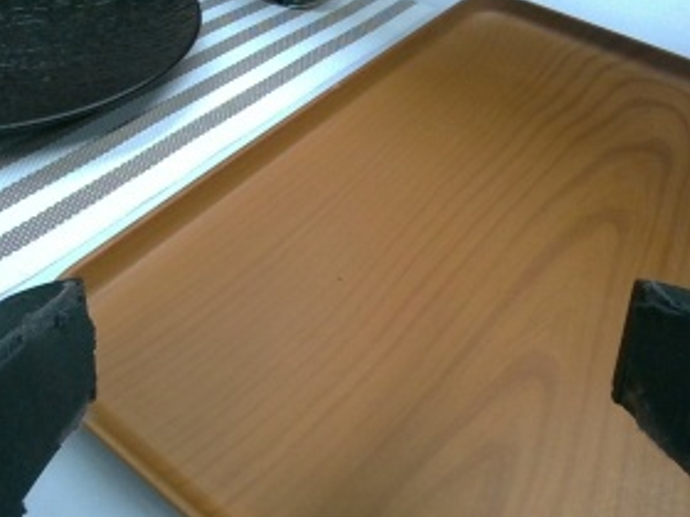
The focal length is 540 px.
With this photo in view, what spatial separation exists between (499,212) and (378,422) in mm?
117

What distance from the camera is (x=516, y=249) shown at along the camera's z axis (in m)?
0.227

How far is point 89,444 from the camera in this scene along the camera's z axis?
15.0cm

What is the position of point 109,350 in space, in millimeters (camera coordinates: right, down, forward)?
(-77, 30, 169)

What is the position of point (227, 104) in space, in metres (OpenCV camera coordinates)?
(-0.061, -0.079, 0.272)

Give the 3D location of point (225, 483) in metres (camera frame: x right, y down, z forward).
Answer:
(-0.034, 0.063, 0.148)

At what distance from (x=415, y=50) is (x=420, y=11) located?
7.6 centimetres

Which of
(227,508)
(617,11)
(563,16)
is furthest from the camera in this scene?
(617,11)

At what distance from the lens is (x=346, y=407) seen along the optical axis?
0.169 metres

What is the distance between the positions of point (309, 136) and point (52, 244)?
0.406 feet

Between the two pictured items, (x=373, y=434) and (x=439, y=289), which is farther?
(x=439, y=289)

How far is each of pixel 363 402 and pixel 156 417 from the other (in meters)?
0.064

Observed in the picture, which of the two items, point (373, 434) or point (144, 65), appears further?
point (144, 65)

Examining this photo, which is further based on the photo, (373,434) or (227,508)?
(373,434)

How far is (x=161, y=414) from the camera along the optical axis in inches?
6.20

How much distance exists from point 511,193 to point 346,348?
118mm

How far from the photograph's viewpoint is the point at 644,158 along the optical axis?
0.285m

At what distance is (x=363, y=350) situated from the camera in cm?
18.4

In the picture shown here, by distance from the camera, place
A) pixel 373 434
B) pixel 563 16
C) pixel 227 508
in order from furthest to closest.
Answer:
pixel 563 16
pixel 373 434
pixel 227 508

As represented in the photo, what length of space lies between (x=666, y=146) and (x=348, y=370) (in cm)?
22.7

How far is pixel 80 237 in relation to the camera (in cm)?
20.0

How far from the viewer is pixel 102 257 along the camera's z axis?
182 mm

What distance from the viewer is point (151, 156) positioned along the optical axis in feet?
0.779
